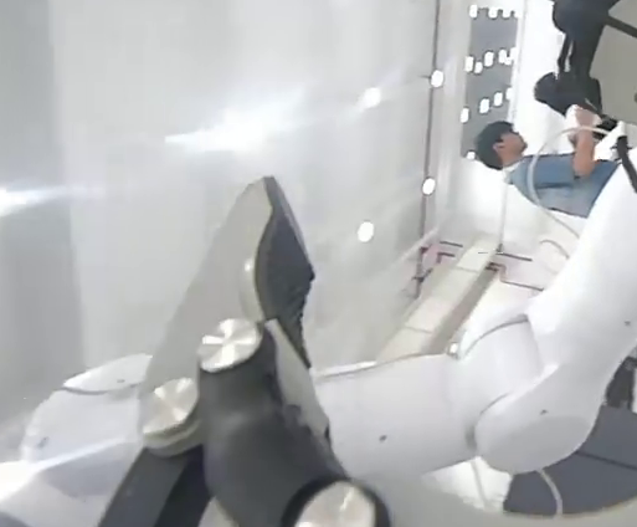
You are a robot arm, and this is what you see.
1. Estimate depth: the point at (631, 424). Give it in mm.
Roughly 4524 millimetres
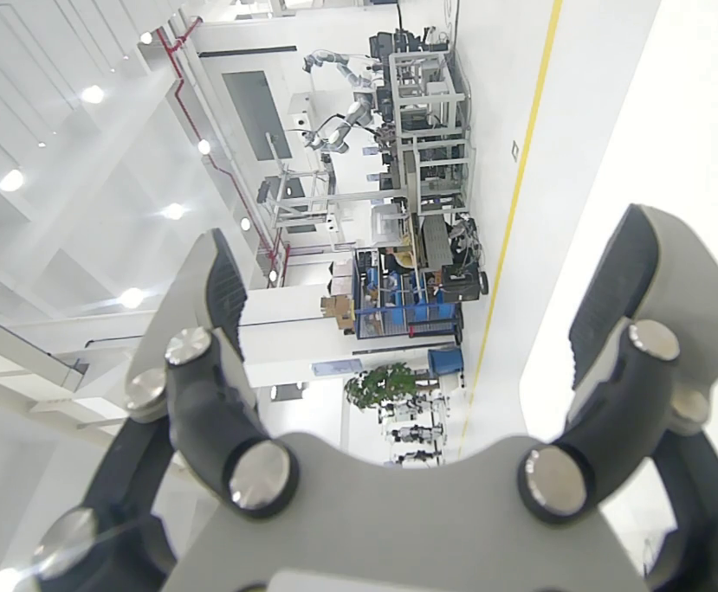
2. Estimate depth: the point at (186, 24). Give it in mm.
Roughly 4920 millimetres
